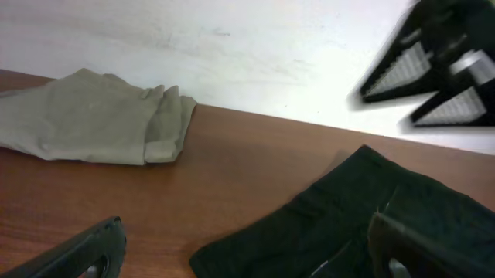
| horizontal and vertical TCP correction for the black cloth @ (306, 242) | 74 mm right / 184 mm down |
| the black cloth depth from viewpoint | 316 mm |
